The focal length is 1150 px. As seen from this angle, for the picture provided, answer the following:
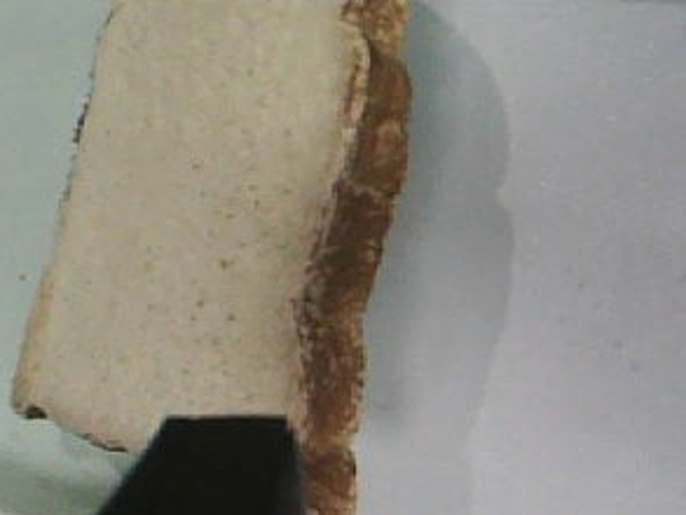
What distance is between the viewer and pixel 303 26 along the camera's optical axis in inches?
9.43

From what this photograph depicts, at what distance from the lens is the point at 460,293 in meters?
0.267

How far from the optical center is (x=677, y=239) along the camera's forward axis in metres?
0.243

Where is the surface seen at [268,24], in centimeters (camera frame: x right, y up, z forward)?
(-1.6, 5.0, 24.7)

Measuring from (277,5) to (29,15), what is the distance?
0.120m

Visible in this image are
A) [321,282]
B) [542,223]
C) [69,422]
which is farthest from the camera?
[69,422]

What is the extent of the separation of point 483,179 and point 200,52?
2.75 inches

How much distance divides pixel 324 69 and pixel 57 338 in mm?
100

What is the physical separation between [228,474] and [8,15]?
0.271m

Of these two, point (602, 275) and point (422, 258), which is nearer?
point (602, 275)

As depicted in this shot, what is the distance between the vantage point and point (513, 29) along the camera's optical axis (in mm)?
264

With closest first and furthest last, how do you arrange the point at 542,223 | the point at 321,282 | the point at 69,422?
the point at 321,282, the point at 542,223, the point at 69,422

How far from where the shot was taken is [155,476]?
0.101 metres

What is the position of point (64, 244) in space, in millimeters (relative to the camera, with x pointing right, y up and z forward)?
(-66, 3, 289)

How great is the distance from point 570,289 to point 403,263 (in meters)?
0.042

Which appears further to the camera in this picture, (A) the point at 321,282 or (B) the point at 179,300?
(B) the point at 179,300

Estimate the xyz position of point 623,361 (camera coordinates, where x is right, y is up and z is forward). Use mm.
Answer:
(61, -23, 247)

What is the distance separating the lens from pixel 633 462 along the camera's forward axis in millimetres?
245

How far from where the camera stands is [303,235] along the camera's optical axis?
0.788 feet

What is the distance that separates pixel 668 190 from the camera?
0.802 ft

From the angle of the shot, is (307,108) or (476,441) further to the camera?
(476,441)

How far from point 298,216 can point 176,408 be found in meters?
0.053

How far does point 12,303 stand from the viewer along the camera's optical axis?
332 mm
